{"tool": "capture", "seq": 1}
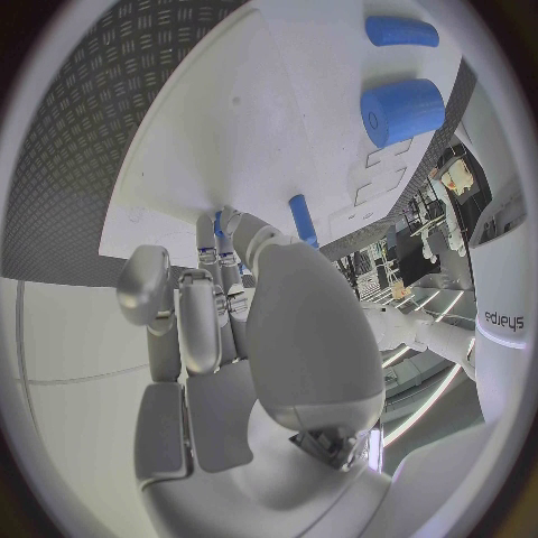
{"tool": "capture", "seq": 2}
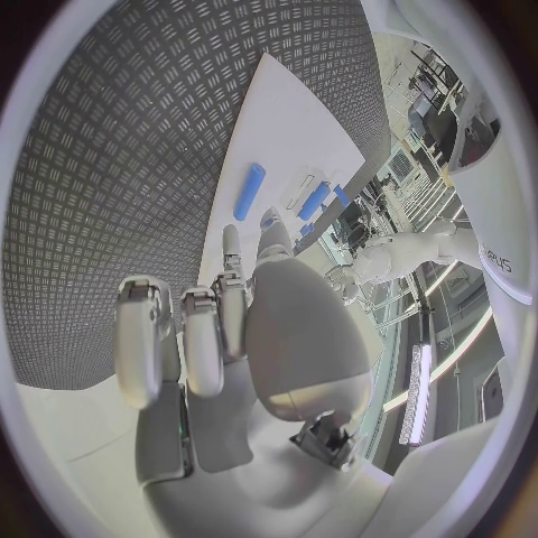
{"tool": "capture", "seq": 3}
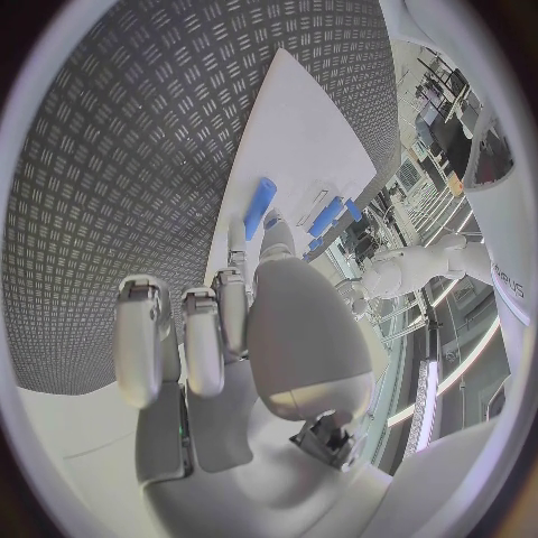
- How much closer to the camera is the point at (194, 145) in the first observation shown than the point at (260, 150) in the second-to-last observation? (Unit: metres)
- 0.043 metres
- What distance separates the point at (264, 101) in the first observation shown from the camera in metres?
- ~0.067 metres
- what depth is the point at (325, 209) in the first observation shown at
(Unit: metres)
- ~0.193 metres
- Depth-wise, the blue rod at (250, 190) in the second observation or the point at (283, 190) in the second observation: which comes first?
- the blue rod at (250, 190) in the second observation
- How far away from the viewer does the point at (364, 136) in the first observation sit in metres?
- ~0.094 metres
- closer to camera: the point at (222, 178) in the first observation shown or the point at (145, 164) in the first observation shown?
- the point at (145, 164) in the first observation shown
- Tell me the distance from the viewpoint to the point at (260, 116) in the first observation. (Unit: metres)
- ~0.075 metres
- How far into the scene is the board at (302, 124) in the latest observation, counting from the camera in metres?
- ~0.092 metres
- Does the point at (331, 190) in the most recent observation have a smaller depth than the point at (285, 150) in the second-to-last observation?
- no
